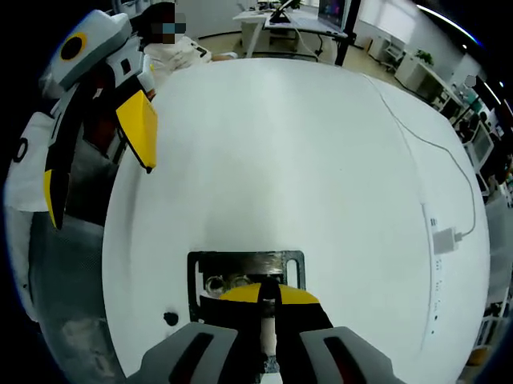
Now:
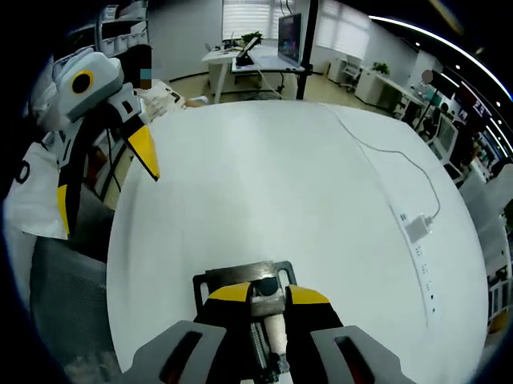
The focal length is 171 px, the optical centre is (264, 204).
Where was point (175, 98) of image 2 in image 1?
[200, 52]
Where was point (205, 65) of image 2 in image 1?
[238, 23]
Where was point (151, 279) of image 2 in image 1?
[147, 250]
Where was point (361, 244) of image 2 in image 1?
[385, 245]
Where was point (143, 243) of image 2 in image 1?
[144, 208]
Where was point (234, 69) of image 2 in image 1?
[267, 25]
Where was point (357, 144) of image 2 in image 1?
[399, 127]
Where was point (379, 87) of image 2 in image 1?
[421, 75]
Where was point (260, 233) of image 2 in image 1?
[275, 212]
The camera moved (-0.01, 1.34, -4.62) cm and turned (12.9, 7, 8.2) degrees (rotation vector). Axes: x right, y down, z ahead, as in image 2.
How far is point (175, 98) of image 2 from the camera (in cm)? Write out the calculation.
Same point in image 1: (200, 52)
Lens distortion: too large to triangulate
Estimated depth ≈ 70.9 cm
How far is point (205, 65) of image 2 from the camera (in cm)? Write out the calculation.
Same point in image 1: (238, 23)
Lens distortion: too large to triangulate
Estimated depth ≈ 272.1 cm
